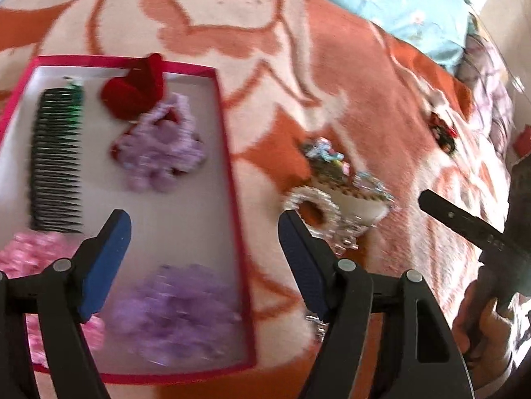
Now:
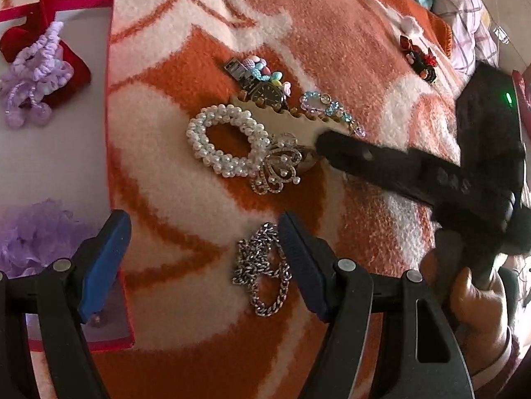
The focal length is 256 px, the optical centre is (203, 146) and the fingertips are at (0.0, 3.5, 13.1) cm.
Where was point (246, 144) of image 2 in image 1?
[320, 218]
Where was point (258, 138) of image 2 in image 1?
[331, 215]
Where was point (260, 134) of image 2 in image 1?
[334, 212]
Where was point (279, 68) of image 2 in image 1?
[339, 149]
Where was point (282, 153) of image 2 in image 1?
[347, 227]
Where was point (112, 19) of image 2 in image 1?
[217, 95]
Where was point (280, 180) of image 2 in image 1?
[343, 246]
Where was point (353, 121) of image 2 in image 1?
[391, 198]
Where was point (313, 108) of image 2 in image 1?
[365, 187]
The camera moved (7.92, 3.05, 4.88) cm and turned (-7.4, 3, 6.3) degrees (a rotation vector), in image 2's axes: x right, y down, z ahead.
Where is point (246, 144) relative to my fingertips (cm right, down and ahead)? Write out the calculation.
Same point in image 1: (320, 218)
Lens distortion: too large to triangulate
Estimated depth ≈ 19.8 cm
Right of the camera = (x - centre x) * depth / focal length = (246 - 203) * 19.8 / 256 = 3.3 cm
Down from the camera = (y - centre y) * depth / focal length = (144 - 146) * 19.8 / 256 = -0.2 cm
Offset = (right, down, depth) - fingertips = (3.3, -0.2, 19.8) - (0.0, 3.5, 13.1) = (3.3, -3.7, 6.7) cm
Between the fingers? no
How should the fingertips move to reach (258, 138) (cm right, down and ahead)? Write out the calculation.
Same point in image 1: (331, 215)
Lens distortion: too large to triangulate
Estimated depth ≈ 18.3 cm
Right of the camera = (x - centre x) * depth / focal length = (258 - 203) * 18.3 / 256 = 3.9 cm
Down from the camera = (y - centre y) * depth / focal length = (138 - 146) * 18.3 / 256 = -0.6 cm
Offset = (right, down, depth) - fingertips = (3.9, -0.6, 18.3) - (0.0, 3.5, 13.1) = (3.9, -4.1, 5.2) cm
Between the fingers? no
